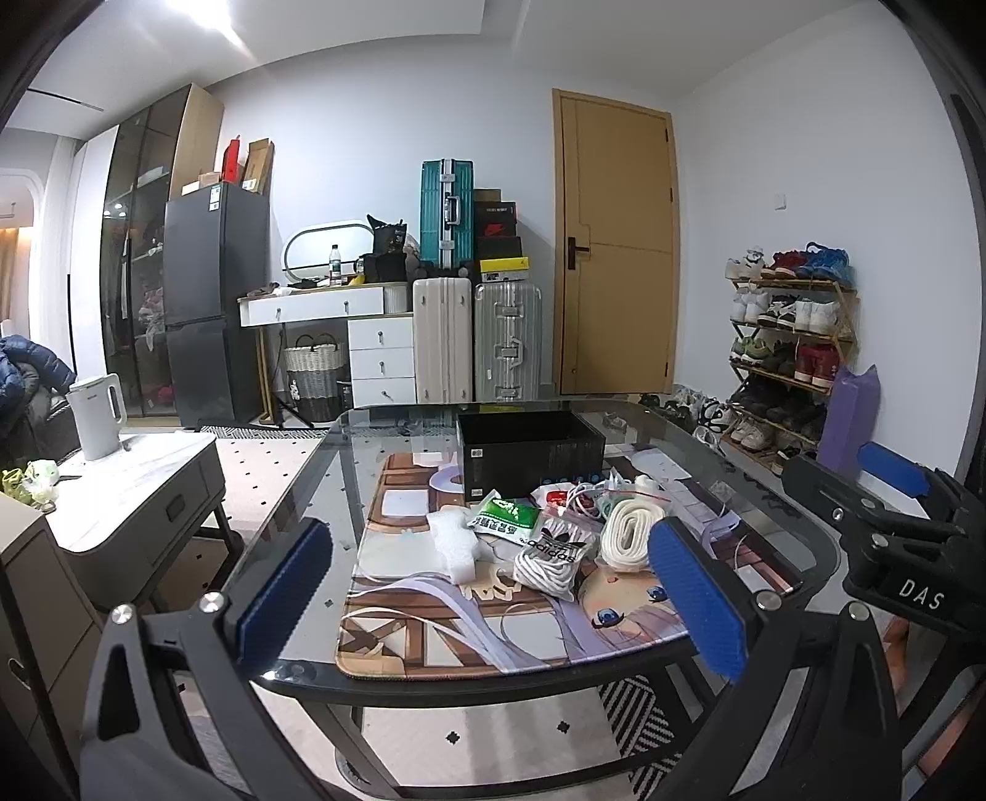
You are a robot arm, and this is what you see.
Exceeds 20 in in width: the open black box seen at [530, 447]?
no
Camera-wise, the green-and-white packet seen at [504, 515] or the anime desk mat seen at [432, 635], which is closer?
It looks like the anime desk mat is nearer.
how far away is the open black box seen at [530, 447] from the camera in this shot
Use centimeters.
The depth is 42.7 cm.
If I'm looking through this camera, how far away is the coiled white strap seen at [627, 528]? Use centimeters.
Depth: 33.1 cm.
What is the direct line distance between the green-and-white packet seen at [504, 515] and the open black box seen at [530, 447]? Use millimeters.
~84 mm
